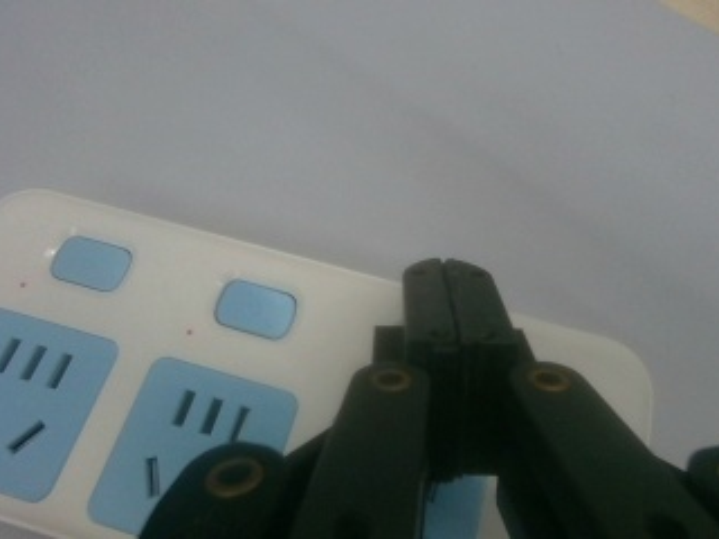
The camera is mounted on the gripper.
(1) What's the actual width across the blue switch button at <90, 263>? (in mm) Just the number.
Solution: 11
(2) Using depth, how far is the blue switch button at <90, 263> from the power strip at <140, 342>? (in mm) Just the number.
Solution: 25
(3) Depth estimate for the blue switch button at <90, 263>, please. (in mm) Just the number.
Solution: 116
